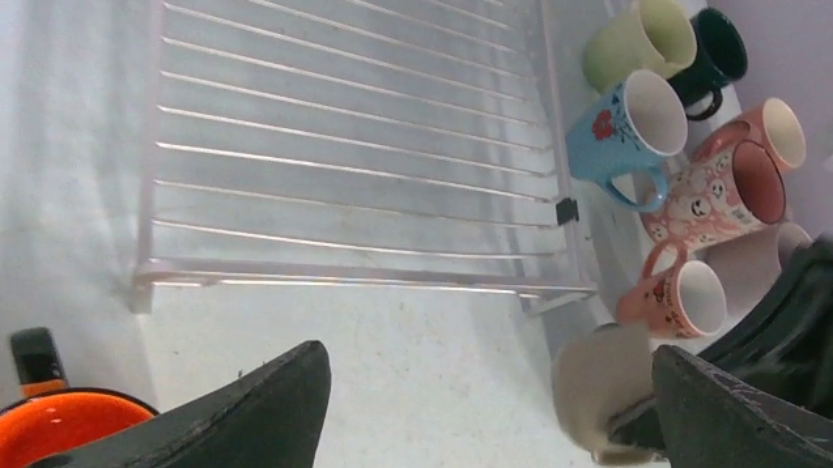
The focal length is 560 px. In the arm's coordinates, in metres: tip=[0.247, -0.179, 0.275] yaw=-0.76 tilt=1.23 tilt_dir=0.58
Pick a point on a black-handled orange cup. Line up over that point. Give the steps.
Black-handled orange cup: at (62, 417)
Spot straight below the gripper: (269, 418)
Offset right in the picture: about -0.106 m
Offset up in the picture: about -0.007 m
Picture right, in the arm's axes = (cos(yaw), sin(yaw)) = (cos(-0.76), sin(-0.76)) = (0.725, -0.689)
Picture up, in the arm's axes = (-sin(yaw), cos(yaw)) = (0.689, 0.725)
Move = offset right * picture right + offset up * picture up = -0.106 * (0.725, -0.689) + (-0.007) * (0.689, 0.725) = (-0.082, 0.068) m
New position = tip + move = (0.247, -0.179) + (-0.082, 0.068) = (0.165, -0.111) m
Distance to move = sqrt((-0.082)^2 + 0.068^2) = 0.107 m
Lined up already (within 0.02 m)? 0.107 >= 0.02, so no
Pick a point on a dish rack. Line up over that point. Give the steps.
Dish rack: at (355, 136)
Spot straight below the gripper: (269, 418)
Offset right in the picture: about 0.042 m
Offset up in the picture: about 0.220 m
Picture right, in the arm's axes = (cos(yaw), sin(yaw)) = (cos(-0.76), sin(-0.76)) = (0.725, -0.689)
Picture up, in the arm's axes = (-sin(yaw), cos(yaw)) = (0.689, 0.725)
Move = offset right * picture right + offset up * picture up = 0.042 * (0.725, -0.689) + 0.220 * (0.689, 0.725) = (0.182, 0.131) m
New position = tip + move = (0.247, -0.179) + (0.182, 0.131) = (0.429, -0.048) m
Distance to move = sqrt(0.182^2 + 0.131^2) = 0.224 m
Lined up already (within 0.02 m)? 0.224 >= 0.02, so no
